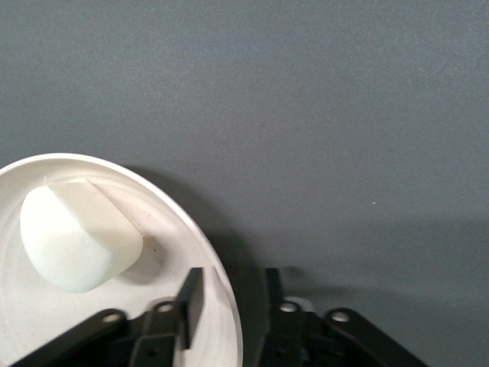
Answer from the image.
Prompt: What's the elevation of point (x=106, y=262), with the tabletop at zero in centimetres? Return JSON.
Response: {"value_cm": 3.8}

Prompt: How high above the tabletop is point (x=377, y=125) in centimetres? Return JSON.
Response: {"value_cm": 0.0}

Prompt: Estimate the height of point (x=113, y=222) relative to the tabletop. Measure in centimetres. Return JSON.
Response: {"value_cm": 2.5}

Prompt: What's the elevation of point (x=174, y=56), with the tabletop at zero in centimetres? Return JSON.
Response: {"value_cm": 0.0}

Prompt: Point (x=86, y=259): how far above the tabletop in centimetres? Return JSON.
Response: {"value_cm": 4.2}

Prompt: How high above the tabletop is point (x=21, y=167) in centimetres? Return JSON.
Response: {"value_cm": 2.4}

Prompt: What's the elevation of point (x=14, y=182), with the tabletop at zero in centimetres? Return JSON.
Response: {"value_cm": 1.9}

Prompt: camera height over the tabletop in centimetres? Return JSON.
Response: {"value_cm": 16.4}

